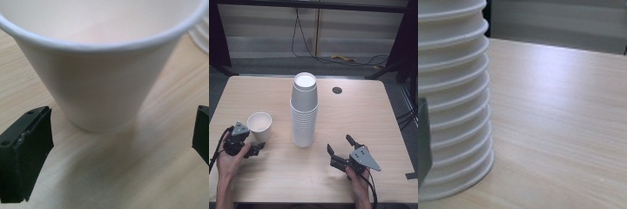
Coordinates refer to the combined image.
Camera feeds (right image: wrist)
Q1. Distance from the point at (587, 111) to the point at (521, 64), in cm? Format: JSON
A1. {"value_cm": 16.6}

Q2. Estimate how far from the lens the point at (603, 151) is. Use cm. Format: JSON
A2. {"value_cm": 24.7}

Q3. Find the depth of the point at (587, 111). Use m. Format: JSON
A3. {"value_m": 0.313}

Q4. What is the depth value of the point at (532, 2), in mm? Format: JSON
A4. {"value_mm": 1695}

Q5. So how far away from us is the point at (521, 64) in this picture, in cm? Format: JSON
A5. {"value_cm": 45.2}

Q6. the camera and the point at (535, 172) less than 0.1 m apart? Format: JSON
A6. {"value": false}

